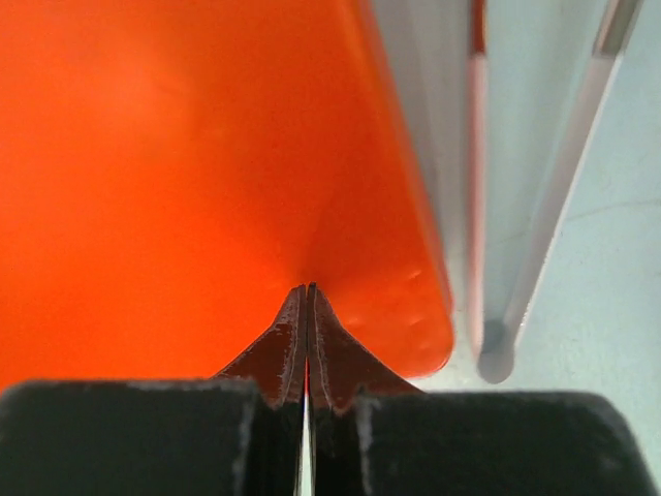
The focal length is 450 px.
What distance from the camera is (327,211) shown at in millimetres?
160

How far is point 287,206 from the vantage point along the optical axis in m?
0.16

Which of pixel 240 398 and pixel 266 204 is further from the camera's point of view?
pixel 266 204

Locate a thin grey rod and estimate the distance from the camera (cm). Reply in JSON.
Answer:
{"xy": [531, 259], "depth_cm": 21.3}

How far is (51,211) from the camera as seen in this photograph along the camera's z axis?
177 millimetres

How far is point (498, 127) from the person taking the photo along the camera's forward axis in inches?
7.72

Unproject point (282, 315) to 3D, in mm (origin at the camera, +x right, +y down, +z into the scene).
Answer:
(-13, 18, 115)

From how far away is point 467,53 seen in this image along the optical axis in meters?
0.19

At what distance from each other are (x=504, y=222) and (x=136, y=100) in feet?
0.54

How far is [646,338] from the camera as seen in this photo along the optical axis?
0.709 feet

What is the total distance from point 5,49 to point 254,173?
104 mm

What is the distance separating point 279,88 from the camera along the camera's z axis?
15.1cm

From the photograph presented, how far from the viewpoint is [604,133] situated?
190 mm

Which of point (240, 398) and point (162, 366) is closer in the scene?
point (240, 398)

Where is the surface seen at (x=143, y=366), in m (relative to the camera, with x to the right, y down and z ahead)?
(-0.084, 0.053, 0.195)

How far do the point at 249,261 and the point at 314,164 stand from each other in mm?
45

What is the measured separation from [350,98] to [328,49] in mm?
17

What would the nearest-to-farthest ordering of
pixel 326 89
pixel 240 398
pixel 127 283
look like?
pixel 240 398 < pixel 326 89 < pixel 127 283
